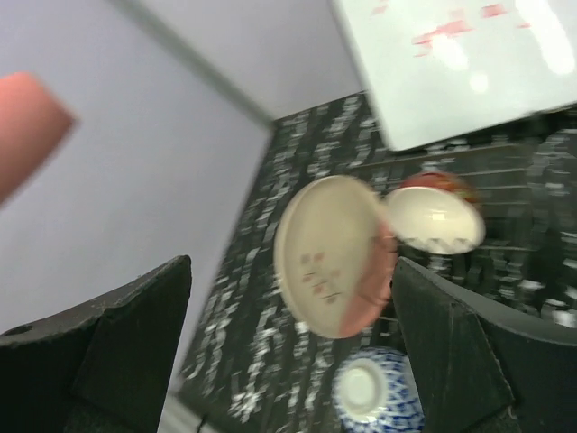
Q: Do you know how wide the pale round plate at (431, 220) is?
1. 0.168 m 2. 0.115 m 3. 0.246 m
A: 2.
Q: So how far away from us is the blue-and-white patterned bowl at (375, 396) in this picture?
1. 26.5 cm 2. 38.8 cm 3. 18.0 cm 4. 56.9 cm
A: 2.
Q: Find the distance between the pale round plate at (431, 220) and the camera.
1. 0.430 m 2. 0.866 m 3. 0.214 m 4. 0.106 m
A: 1.
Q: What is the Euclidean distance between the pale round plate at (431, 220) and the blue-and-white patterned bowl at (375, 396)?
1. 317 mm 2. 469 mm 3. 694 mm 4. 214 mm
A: 4.
